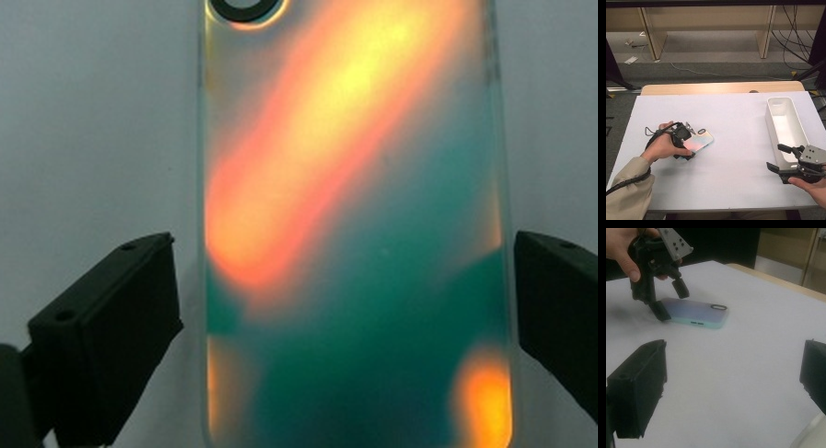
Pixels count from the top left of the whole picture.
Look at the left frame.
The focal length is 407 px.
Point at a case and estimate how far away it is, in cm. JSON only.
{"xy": [354, 232], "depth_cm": 10.8}
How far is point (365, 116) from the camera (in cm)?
11.0
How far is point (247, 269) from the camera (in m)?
0.110
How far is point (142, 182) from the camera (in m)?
0.116
